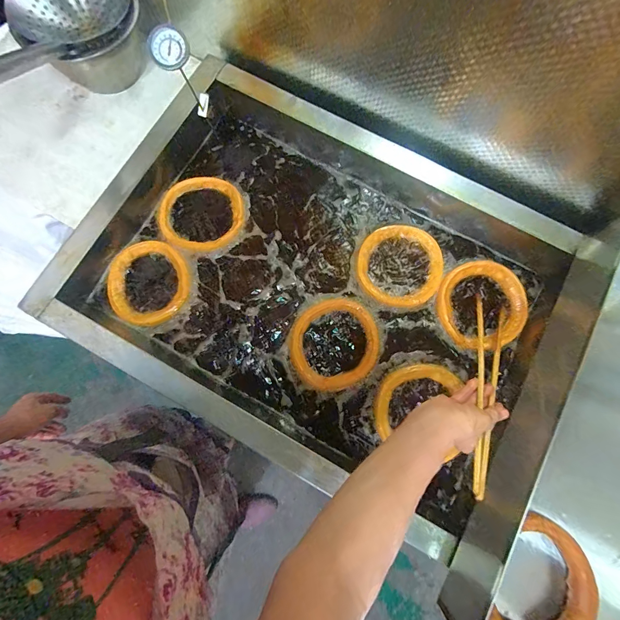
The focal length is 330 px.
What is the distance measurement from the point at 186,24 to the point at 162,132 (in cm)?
23.0

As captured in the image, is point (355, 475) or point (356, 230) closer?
point (355, 475)

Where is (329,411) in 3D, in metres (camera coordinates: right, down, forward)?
(0.034, 0.179, 0.586)

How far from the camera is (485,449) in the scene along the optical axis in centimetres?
43.5

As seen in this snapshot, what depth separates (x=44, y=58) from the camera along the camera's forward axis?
0.51 m

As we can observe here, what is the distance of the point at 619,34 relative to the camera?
35.9cm

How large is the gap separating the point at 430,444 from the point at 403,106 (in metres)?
0.54

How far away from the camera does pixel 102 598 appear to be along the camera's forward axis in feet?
0.68

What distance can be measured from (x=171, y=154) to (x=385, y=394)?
599 millimetres

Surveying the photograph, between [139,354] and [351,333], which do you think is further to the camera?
[351,333]

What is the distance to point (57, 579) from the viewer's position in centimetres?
20.6

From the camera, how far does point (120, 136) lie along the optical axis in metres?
0.65

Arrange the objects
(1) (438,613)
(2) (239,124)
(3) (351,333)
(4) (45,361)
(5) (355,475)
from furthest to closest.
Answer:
(4) (45,361) → (1) (438,613) → (2) (239,124) → (3) (351,333) → (5) (355,475)

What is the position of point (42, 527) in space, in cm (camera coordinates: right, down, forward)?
(-18.2, 14.8, 22.7)

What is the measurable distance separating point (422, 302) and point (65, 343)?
1506 mm

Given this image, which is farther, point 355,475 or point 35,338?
point 35,338

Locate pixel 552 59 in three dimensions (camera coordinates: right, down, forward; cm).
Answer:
(29.4, -30.4, 40.4)

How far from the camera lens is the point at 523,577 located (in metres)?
0.48

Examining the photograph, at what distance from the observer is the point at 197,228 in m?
0.66

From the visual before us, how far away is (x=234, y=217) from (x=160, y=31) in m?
0.29

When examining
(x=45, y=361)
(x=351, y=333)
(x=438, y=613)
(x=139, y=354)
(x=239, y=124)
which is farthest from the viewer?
(x=45, y=361)

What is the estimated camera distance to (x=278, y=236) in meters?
0.65

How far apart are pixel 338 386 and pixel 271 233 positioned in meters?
0.32
